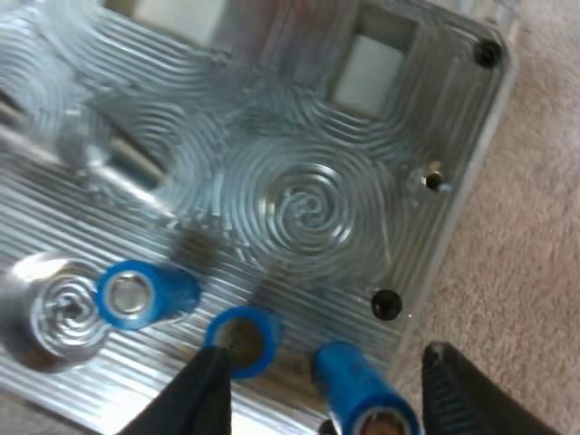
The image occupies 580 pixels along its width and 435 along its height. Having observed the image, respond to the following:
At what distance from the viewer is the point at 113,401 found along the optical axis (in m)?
0.184

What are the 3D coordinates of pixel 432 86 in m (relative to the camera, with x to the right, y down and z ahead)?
(0.047, -0.049, 0.193)

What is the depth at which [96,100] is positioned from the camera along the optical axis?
193 mm

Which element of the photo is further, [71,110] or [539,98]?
[539,98]

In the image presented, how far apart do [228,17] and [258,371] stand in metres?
0.125

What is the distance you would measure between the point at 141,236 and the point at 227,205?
31 millimetres

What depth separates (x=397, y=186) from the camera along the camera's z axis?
0.190 m

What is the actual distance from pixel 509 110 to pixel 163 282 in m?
0.182

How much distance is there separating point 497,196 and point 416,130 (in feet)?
0.248

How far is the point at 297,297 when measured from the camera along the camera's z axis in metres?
0.187

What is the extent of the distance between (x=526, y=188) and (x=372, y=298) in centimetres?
10.6

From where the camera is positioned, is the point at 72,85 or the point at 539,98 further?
the point at 539,98

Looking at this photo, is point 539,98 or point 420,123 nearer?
point 420,123

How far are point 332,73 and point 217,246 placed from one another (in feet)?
0.239

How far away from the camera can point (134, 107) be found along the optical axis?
0.192 m

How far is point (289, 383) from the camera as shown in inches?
7.23

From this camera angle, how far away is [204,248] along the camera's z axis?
0.189m

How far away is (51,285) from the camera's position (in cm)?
18.9

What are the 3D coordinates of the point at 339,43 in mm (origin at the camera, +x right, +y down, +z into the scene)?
(15, -64, 195)

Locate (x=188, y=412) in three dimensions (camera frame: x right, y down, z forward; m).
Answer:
(-0.016, 0.027, 0.081)

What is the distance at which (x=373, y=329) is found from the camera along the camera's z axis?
0.186m
